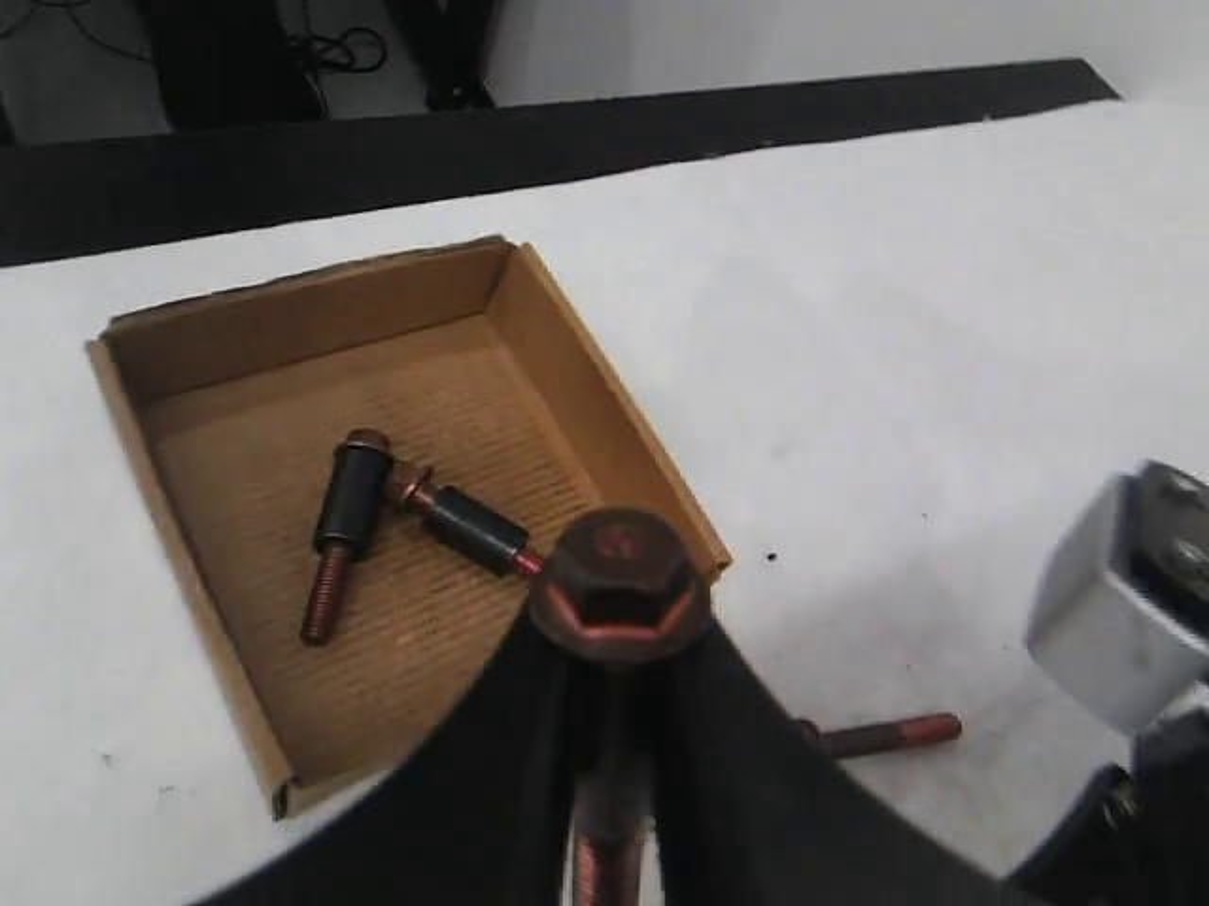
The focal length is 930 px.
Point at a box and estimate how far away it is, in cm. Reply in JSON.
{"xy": [456, 350], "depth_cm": 37.6}
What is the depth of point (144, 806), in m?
0.260
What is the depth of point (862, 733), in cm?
32.5
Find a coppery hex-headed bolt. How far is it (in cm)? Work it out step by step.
Location: (618, 595)
Edge pixels: (563, 534), (679, 650)
Apparent size = √((679 − 563)² + (650 − 534)²) = 164 px
Physical size ≈ 1.7 cm
Distance = focal length × physical size / apparent size = 930 × 1.7 / 164 = 9.6 cm
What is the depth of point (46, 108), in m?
1.290
